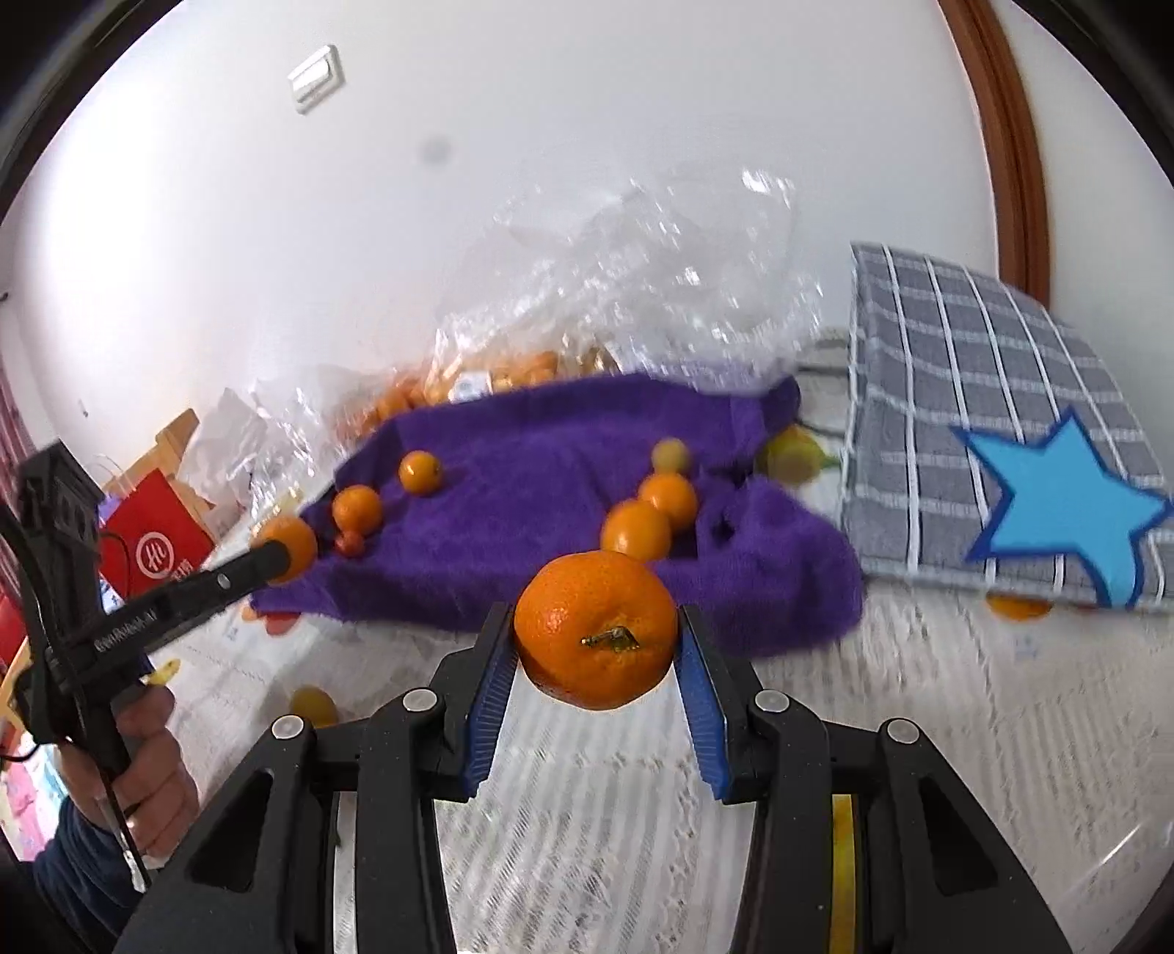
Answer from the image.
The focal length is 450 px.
Question: Is a left pan the correct fix for the grey checked cloth @ [947, 346] being off-centre?
1) yes
2) no
Answer: 2

Question: Where, right or left, would the grey checked cloth @ [947, 346] be in a top-bottom flipped copy of the picture?
1) right
2) left
Answer: 1

